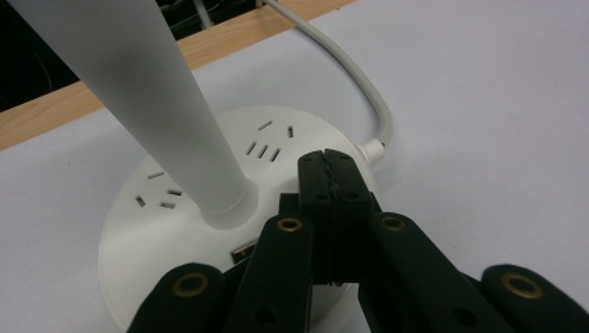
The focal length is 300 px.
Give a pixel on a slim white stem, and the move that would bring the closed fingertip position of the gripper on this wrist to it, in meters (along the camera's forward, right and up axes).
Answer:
(149,104), offset (-0.043, -0.044, 0.022)

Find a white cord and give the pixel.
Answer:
[350, 68]

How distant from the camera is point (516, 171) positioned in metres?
0.143

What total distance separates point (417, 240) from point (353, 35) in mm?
200

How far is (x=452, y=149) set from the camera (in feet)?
0.512

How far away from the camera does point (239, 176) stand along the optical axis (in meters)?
0.110

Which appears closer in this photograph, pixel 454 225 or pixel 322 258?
pixel 322 258

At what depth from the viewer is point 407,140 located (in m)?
0.164

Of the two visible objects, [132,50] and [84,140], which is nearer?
[132,50]

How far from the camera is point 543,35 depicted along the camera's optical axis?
0.193m

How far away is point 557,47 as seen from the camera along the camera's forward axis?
0.606 ft

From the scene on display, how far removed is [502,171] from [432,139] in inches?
1.40

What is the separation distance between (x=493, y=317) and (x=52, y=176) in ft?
0.799

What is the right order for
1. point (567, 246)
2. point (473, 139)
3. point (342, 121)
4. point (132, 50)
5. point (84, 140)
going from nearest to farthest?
point (132, 50) < point (567, 246) < point (473, 139) < point (342, 121) < point (84, 140)

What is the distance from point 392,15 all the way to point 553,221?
181mm

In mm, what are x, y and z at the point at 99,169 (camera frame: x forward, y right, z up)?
(193, -126, -2)

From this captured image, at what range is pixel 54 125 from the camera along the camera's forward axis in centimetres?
26.2

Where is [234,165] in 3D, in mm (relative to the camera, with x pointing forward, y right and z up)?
(105, -21, 0)

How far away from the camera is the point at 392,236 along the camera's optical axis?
6.9 centimetres
